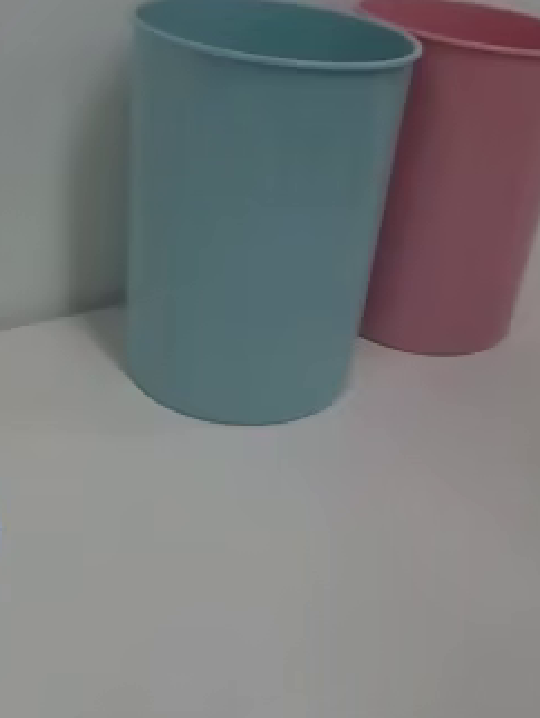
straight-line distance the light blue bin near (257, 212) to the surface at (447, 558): 196 millimetres
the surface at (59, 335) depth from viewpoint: 579 millimetres
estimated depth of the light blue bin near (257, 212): 446 millimetres
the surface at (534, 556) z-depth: 446 millimetres
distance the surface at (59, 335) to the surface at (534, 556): 321 millimetres
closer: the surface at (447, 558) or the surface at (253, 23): The surface at (447, 558)
